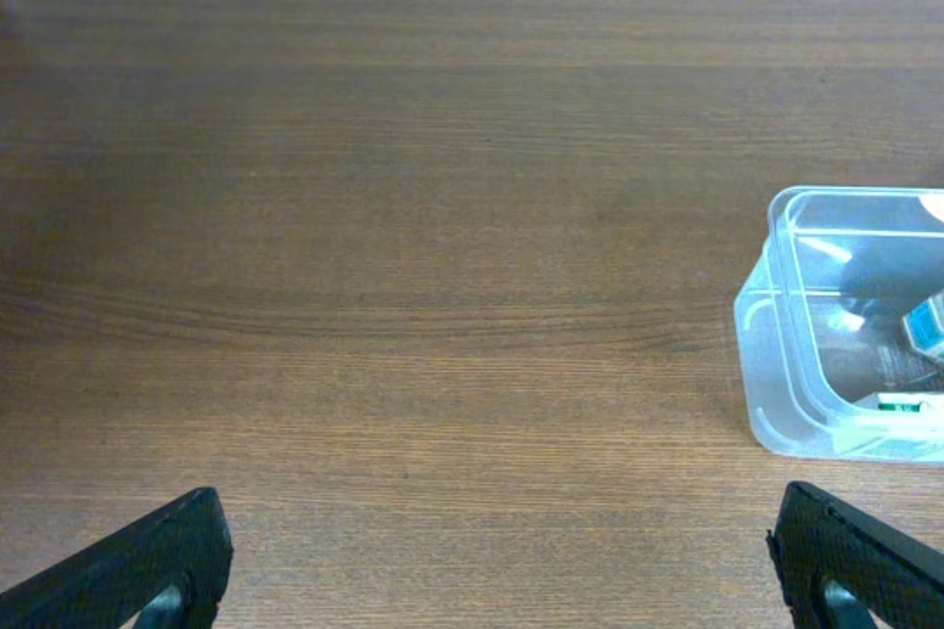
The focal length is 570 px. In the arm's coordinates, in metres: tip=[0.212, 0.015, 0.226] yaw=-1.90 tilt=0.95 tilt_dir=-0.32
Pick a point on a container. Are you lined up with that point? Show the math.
Container: at (785, 350)
Where the gripper would land if lowered vertically: (510, 588)
Offset right in the image ≈ 0.138 m
Offset up in the image ≈ 0.104 m
Image right, in the arm's axes = (cos(yaw), sin(yaw)) = (cos(-1.90), sin(-1.90)) = (-0.323, -0.946)
Image up, in the arm's axes = (-sin(yaw), cos(yaw)) = (0.946, -0.323)
Move = offset right × image right + offset up × image up = 0.138 × (-0.323, -0.946) + 0.104 × (0.946, -0.323) = (0.054, -0.164) m
Goal = tip + move = (0.212, 0.015) + (0.054, -0.164) = (0.266, -0.149) m
Length of the move = √(0.054² + (-0.164)²) = 0.173 m
Lined up (within 0.02 m)? 0.173 ≥ 0.02, so no
